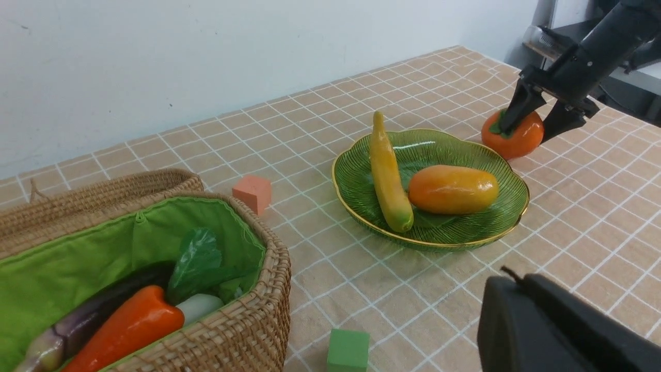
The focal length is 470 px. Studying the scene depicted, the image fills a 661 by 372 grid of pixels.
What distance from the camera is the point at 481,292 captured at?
50.6 centimetres

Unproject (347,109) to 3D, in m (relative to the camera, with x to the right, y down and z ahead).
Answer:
(0.024, -0.145, 0.820)

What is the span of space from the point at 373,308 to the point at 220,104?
464mm

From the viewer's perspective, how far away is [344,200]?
0.57m

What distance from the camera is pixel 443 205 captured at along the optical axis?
0.56 meters

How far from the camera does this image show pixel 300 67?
0.85 m

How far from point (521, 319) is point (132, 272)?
38.0 centimetres

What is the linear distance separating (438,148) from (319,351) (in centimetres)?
36.9

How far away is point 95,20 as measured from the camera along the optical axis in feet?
2.01

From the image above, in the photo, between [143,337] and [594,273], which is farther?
[594,273]

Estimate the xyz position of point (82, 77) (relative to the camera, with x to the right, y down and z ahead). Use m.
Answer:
(-0.341, -0.156, 0.637)

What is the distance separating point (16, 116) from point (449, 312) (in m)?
0.59

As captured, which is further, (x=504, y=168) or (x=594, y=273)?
(x=504, y=168)

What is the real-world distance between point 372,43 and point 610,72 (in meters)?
0.45

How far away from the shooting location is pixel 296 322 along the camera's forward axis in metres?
0.47

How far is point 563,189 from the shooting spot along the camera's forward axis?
2.168 feet

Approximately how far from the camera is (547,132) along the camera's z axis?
0.69m

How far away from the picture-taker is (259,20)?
0.75 metres

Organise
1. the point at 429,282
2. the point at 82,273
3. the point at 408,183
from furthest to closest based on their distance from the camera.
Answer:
1. the point at 408,183
2. the point at 429,282
3. the point at 82,273

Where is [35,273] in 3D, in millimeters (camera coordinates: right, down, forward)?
(-237, 65, 373)

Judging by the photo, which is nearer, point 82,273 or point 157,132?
point 82,273

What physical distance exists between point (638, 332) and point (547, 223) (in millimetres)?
167

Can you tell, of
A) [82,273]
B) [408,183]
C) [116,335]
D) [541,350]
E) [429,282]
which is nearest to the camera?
[541,350]
